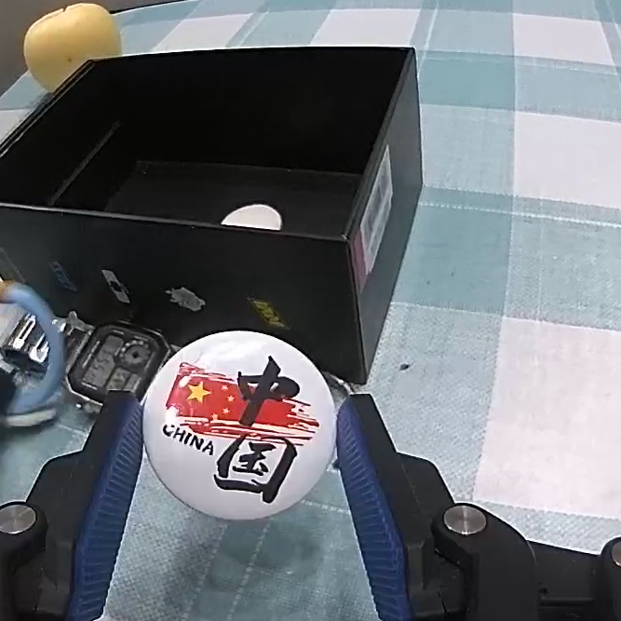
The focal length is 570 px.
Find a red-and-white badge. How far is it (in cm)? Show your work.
Pixel: (237, 414)
Edges: (239, 331), (239, 519)
Size in the image = 519 − 331 = 188 px
Physical size ≈ 4.1 cm
Distance from the camera = focal length × physical size / size in the image = 570 × 4.1 / 188 = 12.4 cm
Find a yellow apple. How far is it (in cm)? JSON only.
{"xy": [83, 33], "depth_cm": 38.1}
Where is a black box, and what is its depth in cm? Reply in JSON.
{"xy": [243, 125], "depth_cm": 28.3}
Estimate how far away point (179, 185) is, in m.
0.308
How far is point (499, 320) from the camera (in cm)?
20.4
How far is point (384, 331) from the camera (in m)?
0.214
